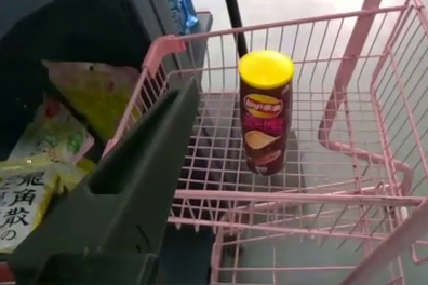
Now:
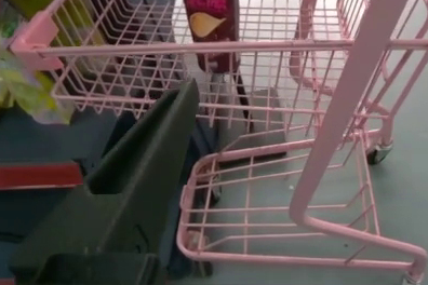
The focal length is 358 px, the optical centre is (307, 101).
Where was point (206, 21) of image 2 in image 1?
[262, 138]
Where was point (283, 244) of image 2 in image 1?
out of view
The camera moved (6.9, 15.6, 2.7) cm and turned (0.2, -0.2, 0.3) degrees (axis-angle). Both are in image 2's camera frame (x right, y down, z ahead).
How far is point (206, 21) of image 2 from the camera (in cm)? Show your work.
Same point in image 1: (262, 138)
Lens distortion: small
Without the rotation = (262, 138) rotated by (-0.2, 0.2, -0.3) degrees = (263, 139)
Parallax in y = 139 - 21 = 118 px
Pixels from centre = 139 - 101 = 38 px
Depth = (focal length * move down - pixels from centre * move ahead) / parallax = (358 * 15.6 - 38 * 2.7) / 118 = (5584.8 - 102.6) / 118 = 5482.2 / 118 = 46.5 cm
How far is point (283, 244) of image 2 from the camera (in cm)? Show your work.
Same point in image 1: out of view, so can't triangulate
Depth by eye ~ 87.7 cm
